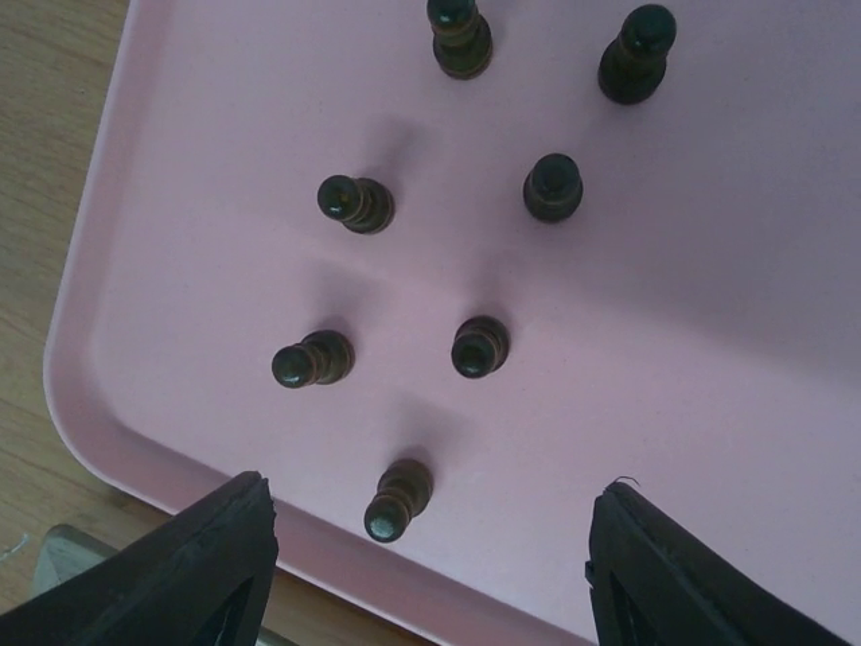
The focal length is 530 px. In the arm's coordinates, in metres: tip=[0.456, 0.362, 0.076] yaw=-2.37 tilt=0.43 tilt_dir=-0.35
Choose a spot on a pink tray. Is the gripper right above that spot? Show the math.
Pink tray: pixel (682, 316)
Going straight down, the gripper lands at: (476, 429)
Error right in the picture ~ 0.053 m
Error up in the picture ~ 0.033 m
Picture right, in the arm's axes = (cos(yaw), sin(yaw)) = (cos(-2.37), sin(-2.37)) = (-0.717, -0.697)
Picture up, in the arm's axes = (-sin(yaw), cos(yaw)) = (0.697, -0.717)
Move = error right * picture right + error up * picture up = 0.053 * (-0.717, -0.697) + 0.033 * (0.697, -0.717) = (-0.015, -0.061) m
Target = tip + move = (0.456, 0.362) + (-0.015, -0.061) = (0.441, 0.301) m
Distance to move = sqrt((-0.015)**2 + (-0.061)**2) = 0.063 m
Lined up (within 0.02 m)? 0.063 >= 0.02, so no
